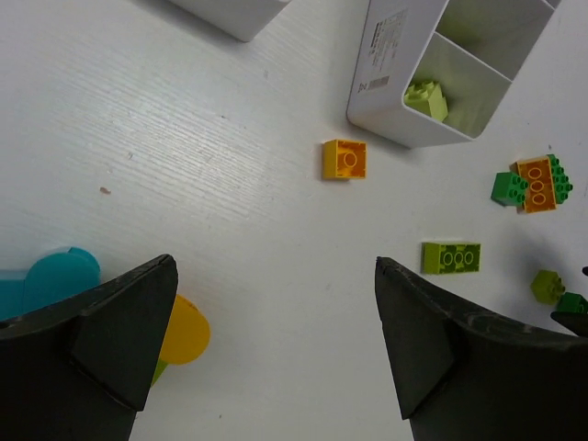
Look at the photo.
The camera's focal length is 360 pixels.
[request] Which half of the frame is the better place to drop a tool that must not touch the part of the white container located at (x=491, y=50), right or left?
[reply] left
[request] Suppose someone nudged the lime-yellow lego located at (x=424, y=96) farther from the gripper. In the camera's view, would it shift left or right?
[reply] right
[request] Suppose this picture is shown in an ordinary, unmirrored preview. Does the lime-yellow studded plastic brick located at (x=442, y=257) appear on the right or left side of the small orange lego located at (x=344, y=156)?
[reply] right
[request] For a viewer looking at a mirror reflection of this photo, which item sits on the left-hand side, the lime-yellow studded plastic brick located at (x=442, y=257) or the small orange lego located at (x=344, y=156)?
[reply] the lime-yellow studded plastic brick
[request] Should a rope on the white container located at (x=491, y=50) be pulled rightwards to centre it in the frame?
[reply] no
